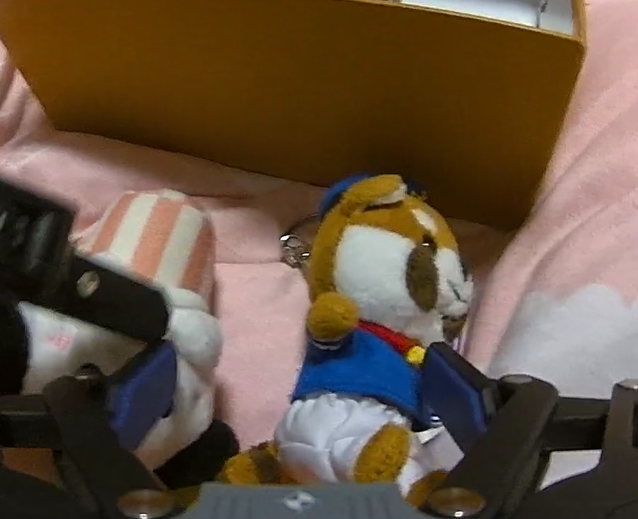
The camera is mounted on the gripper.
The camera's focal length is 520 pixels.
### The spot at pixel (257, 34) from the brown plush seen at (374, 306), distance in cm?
11.2 centimeters.

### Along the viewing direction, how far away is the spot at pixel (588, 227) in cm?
17.7 centimeters.

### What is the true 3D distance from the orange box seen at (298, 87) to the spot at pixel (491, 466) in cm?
17.8 centimeters.

